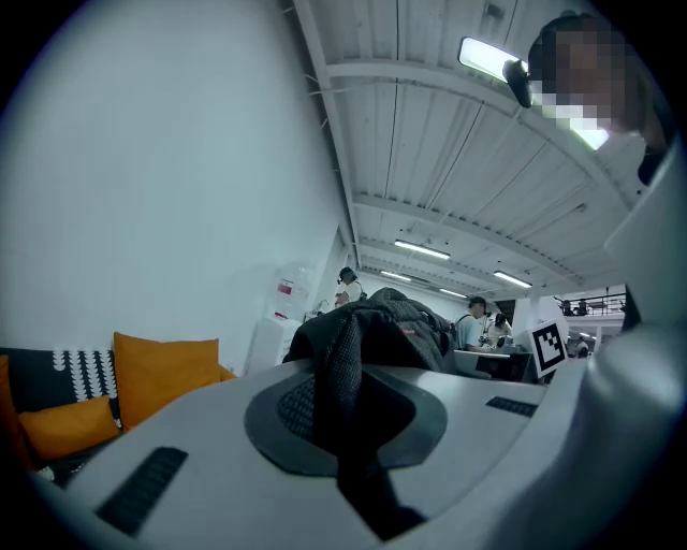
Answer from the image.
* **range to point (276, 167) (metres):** 1.02
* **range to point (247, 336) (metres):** 1.19
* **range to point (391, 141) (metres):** 1.45
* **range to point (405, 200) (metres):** 2.38
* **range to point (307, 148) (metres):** 1.29
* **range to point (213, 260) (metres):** 0.77
